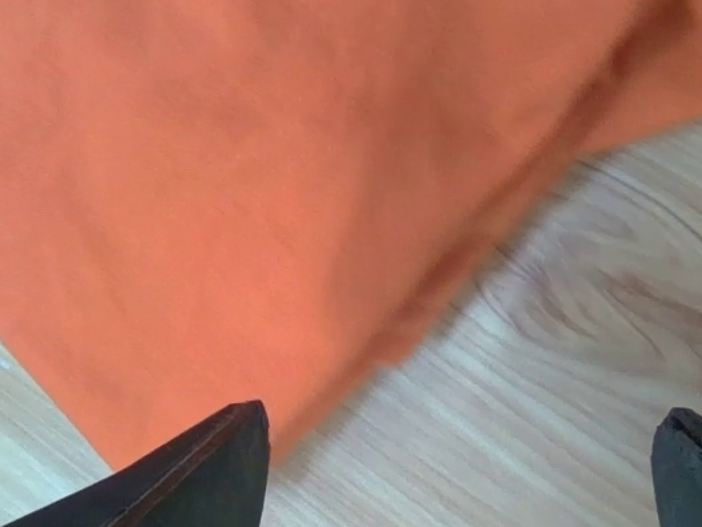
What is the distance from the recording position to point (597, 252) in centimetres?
18.0

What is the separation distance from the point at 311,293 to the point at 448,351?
0.138ft

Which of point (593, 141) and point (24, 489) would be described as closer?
point (593, 141)

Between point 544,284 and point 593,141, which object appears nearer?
point 593,141

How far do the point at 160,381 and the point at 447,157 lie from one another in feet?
0.29

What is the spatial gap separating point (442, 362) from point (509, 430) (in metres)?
0.02

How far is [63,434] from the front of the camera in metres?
0.27

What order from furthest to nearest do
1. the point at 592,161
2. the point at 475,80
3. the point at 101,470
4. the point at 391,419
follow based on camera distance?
the point at 101,470
the point at 391,419
the point at 592,161
the point at 475,80

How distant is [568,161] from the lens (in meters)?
0.17

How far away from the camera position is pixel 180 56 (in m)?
0.17

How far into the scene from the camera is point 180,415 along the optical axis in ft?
0.67

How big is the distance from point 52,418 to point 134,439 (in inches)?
2.86

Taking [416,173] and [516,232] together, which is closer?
[416,173]

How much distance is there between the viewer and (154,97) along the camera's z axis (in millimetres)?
173

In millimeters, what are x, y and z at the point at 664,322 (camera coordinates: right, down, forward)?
(67, 13, 175)

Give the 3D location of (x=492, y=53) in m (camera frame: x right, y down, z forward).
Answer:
(0.025, -0.036, 0.149)

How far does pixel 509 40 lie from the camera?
14.7 centimetres

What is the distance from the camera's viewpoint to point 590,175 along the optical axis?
177 mm

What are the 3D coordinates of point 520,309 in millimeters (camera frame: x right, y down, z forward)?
(39, 10, 191)

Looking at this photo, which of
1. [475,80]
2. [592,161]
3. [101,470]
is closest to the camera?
[475,80]

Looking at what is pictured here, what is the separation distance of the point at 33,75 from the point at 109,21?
2.4 centimetres

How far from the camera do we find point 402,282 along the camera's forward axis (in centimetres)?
17.2
